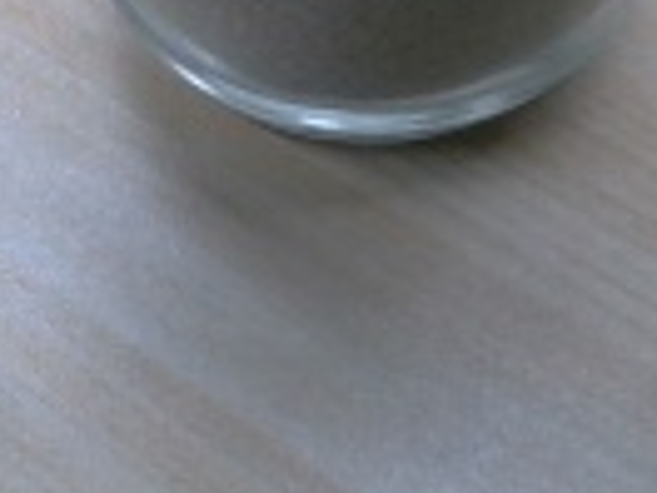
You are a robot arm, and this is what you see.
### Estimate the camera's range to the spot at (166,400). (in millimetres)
~73 mm.

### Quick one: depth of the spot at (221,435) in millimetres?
~72 mm.

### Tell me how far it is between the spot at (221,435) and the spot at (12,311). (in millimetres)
~18 mm.

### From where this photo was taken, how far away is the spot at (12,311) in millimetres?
~76 mm.

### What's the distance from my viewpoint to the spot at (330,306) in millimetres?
~78 mm.

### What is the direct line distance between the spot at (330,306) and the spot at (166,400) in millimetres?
~14 mm.

